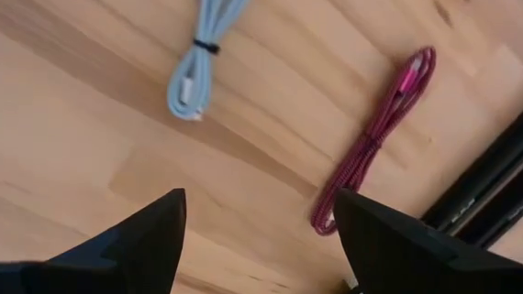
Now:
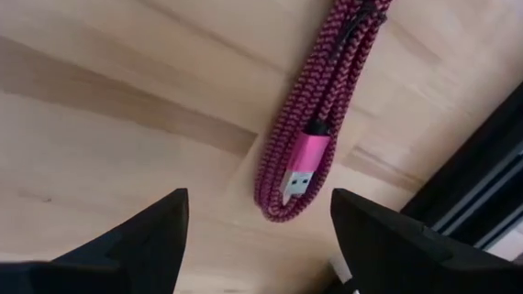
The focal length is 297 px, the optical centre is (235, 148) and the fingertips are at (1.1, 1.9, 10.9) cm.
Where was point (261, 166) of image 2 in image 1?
[318, 203]
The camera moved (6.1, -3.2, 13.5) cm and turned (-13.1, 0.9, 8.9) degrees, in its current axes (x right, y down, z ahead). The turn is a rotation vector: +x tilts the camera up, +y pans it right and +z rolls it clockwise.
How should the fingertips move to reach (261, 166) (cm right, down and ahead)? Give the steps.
Match in image 1: (318, 203)
Lens distortion: small
With the camera's turn undone = (318, 203) rotated by (13.1, -0.9, -8.9) degrees = (314, 122)
Parallax in x = 314 - 261 = 53 px
Pixels from centre = 314 - 235 = 79 px
Depth = (focal length * move right - pixels from centre * move ahead) / parallax = (297 * 6.1 - 79 * 13.5) / 53 = (1811.7 - 1066.5) / 53 = 745.2 / 53 = 14.1 cm
Right of the camera = (x - centre x) * depth / focal length = (261 - 235) * 14.1 / 297 = 1.2 cm
Down from the camera = (y - centre y) * depth / focal length = (166 - 148) * 14.1 / 297 = 0.9 cm
From the fingertips = (right, down, depth) - fingertips = (1.2, 0.9, 14.1) - (1.1, 1.9, 10.9) = (0.1, -1.0, 3.2) cm
Would closing now pinch that exact spot? no
